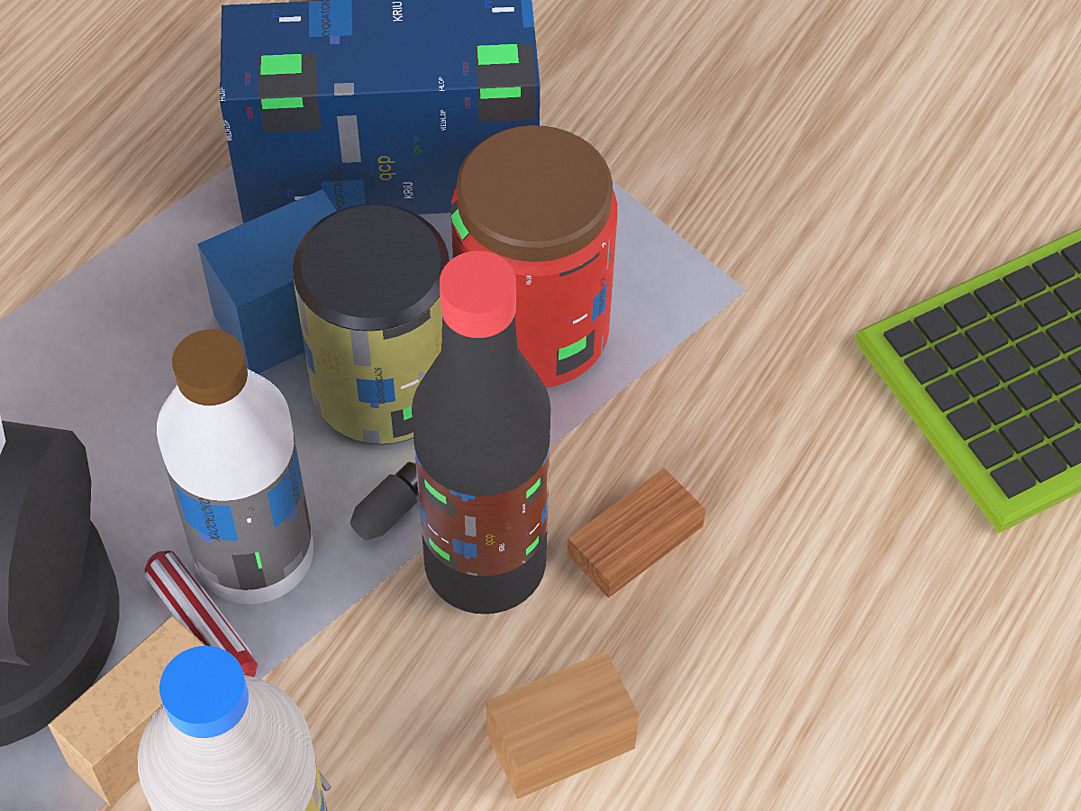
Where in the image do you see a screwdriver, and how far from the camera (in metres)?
[198, 611], 0.917 metres

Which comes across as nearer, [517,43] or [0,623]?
[0,623]

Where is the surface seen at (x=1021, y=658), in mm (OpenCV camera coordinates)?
(230, 121, 929)

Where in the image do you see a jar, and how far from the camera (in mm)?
(545, 239), 904 mm

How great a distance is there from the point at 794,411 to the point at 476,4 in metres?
0.268

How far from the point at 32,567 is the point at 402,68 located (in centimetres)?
32.5

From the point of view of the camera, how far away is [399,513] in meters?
0.952

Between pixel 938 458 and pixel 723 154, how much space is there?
221mm

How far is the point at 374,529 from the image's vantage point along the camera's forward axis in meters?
0.946

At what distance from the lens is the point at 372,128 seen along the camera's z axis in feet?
3.292

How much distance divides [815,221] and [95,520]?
41.7 centimetres

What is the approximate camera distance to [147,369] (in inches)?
39.80

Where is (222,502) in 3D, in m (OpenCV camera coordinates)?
(-0.140, 0.043, 0.855)

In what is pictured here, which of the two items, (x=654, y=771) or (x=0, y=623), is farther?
(x=654, y=771)

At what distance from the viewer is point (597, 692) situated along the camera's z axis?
2.868ft

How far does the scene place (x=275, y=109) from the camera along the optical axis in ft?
3.234

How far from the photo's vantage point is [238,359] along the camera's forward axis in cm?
81.1

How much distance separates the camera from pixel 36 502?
0.818 meters

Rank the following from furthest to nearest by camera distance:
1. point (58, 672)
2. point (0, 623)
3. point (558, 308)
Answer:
point (558, 308)
point (58, 672)
point (0, 623)
